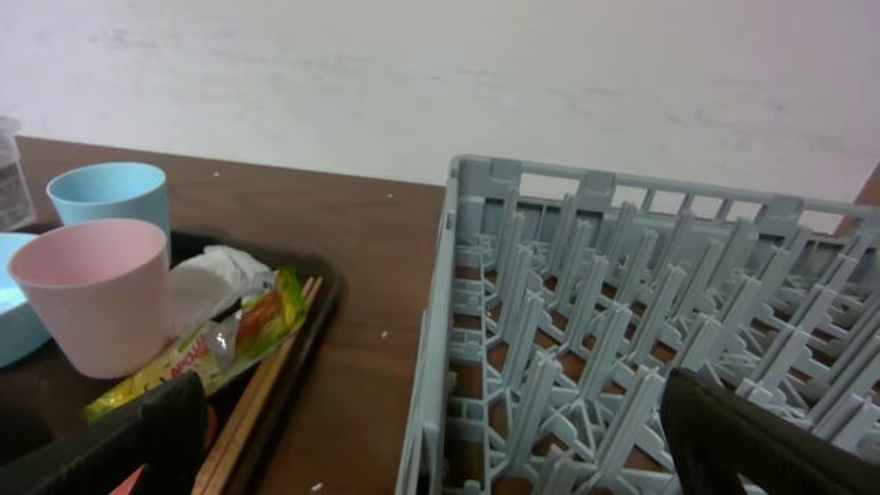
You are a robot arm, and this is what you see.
Right now, the pink cup is 29.9 cm from the gripper tips.
Measured sideways from the fingers, the position of the bowl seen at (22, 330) is 26.0 cm left.
The approach depth from the fingertips to the bowl is about 15.6 cm.
